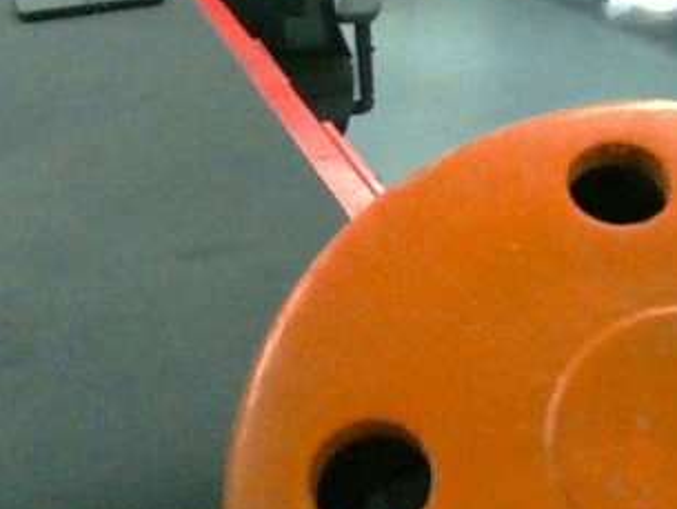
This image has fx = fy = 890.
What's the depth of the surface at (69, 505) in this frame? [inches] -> About 16.8in.
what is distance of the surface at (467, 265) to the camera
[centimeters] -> About 8.0cm.
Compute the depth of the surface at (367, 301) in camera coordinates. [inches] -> About 3.2in.
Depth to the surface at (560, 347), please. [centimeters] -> About 7.4cm.
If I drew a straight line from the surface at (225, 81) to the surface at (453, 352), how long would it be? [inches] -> About 34.0in.
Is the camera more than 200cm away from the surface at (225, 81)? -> Nope.
